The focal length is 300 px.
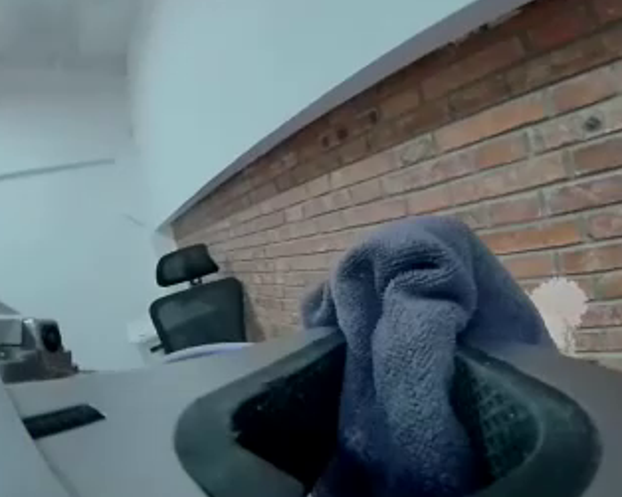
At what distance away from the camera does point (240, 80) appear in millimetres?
876

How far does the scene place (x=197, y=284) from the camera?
1.811 m

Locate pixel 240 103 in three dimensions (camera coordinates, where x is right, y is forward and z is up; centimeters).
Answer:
(-24.7, 91.6, 45.7)

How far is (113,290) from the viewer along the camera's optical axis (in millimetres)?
2929

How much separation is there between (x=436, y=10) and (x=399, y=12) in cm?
7.6

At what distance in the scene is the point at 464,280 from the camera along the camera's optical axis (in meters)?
0.090

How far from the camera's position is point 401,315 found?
9.2cm

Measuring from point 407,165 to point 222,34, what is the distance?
823 mm

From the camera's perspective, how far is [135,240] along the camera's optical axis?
118.88 inches

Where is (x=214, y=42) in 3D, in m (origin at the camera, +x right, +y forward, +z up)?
(-0.402, 0.969, 0.742)

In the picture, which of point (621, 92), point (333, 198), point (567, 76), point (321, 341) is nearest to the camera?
point (321, 341)

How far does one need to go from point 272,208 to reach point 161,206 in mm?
1624

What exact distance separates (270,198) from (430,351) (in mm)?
1195

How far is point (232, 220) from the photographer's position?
1652 mm

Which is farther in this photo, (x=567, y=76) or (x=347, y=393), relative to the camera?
(x=567, y=76)

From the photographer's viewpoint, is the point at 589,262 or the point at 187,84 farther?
the point at 187,84

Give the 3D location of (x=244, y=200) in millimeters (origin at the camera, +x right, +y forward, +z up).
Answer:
(-322, 1458, 220)

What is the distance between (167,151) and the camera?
6.092 ft

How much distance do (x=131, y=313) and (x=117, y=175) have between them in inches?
54.07

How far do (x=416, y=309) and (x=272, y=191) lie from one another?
1.162 m

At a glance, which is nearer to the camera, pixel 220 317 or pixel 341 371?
pixel 341 371

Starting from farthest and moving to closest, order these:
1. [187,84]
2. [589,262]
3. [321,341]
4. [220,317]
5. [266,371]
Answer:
[220,317]
[187,84]
[589,262]
[321,341]
[266,371]

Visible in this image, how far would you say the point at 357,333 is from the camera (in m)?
0.102
